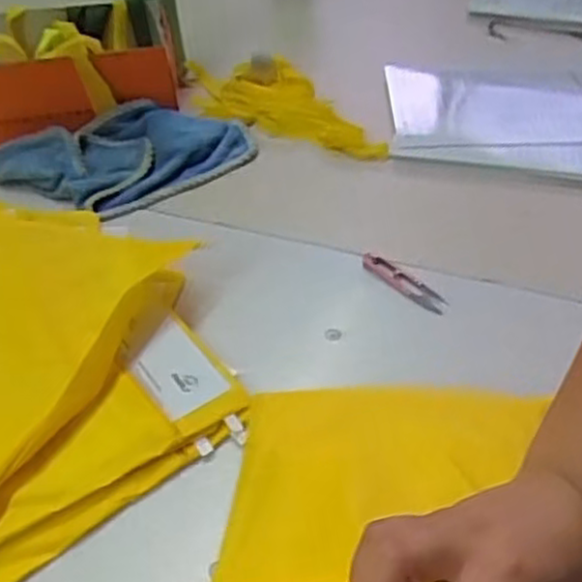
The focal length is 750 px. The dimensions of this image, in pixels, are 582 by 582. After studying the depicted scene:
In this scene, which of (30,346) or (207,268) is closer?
(30,346)

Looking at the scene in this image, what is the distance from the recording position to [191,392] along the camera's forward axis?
0.630 meters

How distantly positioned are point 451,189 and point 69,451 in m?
0.513

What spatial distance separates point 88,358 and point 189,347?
8.7 cm

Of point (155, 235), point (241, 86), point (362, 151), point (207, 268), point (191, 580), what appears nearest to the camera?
point (191, 580)

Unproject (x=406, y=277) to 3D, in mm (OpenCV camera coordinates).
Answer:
(116, -13, 744)

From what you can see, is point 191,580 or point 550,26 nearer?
point 191,580

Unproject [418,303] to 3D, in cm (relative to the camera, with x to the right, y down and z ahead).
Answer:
(12.4, 1.2, 72.2)

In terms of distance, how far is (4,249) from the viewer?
2.415 feet

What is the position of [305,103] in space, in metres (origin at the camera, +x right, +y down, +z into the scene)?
(0.020, -0.257, 1.033)

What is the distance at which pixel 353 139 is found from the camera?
95.0cm

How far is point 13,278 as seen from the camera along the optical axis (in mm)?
713

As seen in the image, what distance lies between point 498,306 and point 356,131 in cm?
34.7

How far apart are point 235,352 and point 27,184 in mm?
371

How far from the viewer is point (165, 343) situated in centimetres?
66.7

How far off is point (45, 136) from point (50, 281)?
0.264m

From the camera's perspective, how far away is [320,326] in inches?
27.50

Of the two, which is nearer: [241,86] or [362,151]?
[362,151]

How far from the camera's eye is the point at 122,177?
0.886 metres

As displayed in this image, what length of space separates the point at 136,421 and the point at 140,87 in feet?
1.541

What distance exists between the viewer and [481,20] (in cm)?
129.1

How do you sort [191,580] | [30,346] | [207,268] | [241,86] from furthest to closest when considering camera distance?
1. [241,86]
2. [207,268]
3. [30,346]
4. [191,580]

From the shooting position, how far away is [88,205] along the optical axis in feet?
2.756
